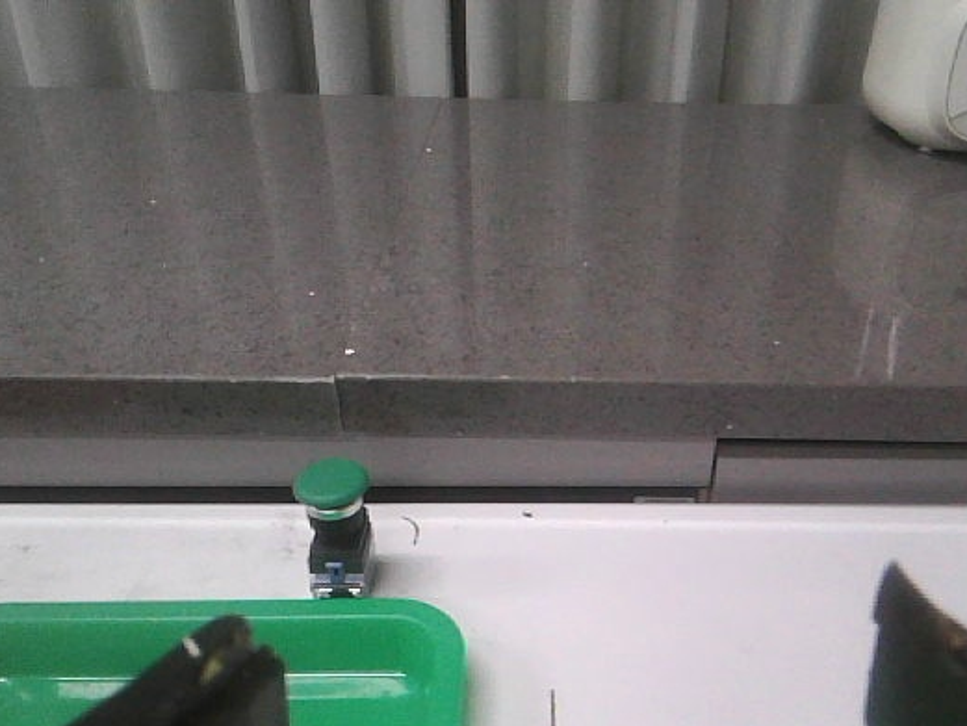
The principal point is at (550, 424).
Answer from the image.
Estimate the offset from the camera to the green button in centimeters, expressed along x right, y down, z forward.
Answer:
(-11.3, 3.1, 46.9)
